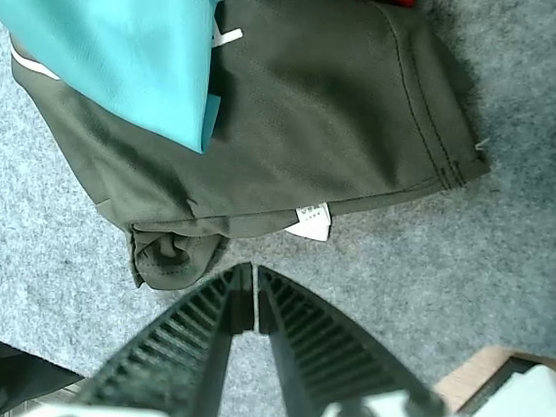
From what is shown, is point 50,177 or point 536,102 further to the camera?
point 50,177

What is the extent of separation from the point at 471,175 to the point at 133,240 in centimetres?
17.9

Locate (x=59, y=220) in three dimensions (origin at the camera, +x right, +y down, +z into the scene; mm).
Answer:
(-156, 8, 317)

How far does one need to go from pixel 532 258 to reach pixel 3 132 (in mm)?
359

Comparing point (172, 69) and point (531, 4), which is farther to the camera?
point (531, 4)

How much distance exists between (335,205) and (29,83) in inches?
6.90

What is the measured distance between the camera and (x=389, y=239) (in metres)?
0.222

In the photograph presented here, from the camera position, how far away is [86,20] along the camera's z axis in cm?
18.3

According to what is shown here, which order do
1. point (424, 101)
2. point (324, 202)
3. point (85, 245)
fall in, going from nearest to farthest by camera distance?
point (424, 101)
point (324, 202)
point (85, 245)

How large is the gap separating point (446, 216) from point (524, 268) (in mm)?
39

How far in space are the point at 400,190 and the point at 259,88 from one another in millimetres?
79

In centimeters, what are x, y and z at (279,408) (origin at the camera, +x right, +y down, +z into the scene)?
(0.1, 11.4, 25.4)

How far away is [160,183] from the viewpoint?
0.231 m

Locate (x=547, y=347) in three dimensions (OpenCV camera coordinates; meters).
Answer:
(0.118, 0.061, 0.194)

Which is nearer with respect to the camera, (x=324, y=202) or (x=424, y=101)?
(x=424, y=101)

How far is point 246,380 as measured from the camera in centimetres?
26.2

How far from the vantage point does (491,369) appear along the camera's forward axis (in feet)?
0.687

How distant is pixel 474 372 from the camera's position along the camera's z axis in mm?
210

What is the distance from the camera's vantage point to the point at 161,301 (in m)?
0.283

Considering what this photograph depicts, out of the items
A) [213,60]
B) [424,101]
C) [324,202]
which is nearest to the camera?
[213,60]

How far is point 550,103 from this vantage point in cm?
19.0

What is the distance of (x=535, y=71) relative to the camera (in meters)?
0.192

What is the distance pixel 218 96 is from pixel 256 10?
41 mm
